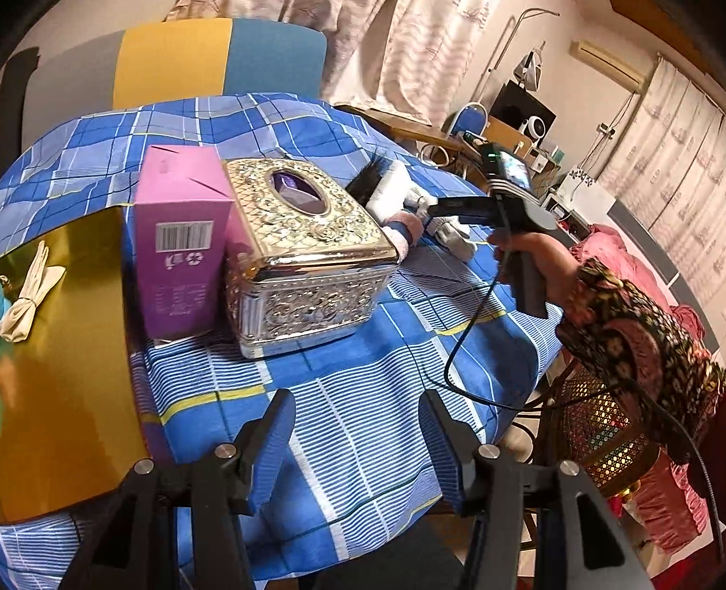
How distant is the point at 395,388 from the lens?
23.6 cm

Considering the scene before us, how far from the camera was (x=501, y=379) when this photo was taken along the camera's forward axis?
291 mm

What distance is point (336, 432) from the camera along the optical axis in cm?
19.3

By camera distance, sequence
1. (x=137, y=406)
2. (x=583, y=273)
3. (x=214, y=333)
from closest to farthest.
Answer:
(x=137, y=406) < (x=214, y=333) < (x=583, y=273)

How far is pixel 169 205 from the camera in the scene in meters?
0.12

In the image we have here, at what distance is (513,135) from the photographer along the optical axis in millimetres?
1783

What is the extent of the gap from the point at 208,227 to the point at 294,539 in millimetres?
199

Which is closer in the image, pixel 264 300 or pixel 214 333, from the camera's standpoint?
pixel 264 300

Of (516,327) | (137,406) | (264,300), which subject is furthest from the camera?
(516,327)

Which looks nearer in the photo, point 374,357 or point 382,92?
point 374,357

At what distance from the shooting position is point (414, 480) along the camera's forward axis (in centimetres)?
18.9

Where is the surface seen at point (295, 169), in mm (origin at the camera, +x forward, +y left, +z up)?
(247, 62, 117)

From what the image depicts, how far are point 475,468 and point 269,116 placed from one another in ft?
2.59

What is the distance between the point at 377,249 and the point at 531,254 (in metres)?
0.20

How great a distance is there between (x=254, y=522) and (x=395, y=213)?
397 mm

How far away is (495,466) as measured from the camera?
0.214 ft

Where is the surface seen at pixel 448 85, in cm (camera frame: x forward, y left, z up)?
(125.0, -47.5, 117.6)

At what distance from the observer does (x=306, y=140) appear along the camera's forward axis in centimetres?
59.3

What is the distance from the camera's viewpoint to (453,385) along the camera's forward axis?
260mm

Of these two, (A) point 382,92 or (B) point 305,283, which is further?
(A) point 382,92

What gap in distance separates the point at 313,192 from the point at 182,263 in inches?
4.72

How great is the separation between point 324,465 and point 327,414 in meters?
0.04

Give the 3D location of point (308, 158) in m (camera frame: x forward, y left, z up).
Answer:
(0.552, 0.111, 0.289)
